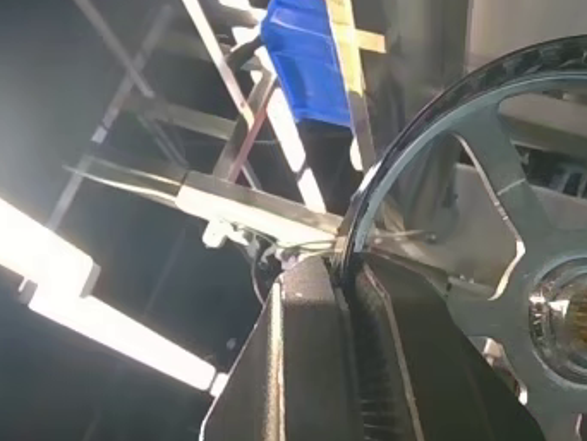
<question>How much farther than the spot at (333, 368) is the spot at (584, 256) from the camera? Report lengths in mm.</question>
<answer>36</answer>
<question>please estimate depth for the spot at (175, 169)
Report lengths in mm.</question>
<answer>1159</answer>
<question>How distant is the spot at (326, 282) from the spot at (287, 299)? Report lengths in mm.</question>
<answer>7</answer>
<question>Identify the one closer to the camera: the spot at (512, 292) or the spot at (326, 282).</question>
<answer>spot at (326, 282)</answer>
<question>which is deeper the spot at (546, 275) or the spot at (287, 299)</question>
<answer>spot at (546, 275)</answer>
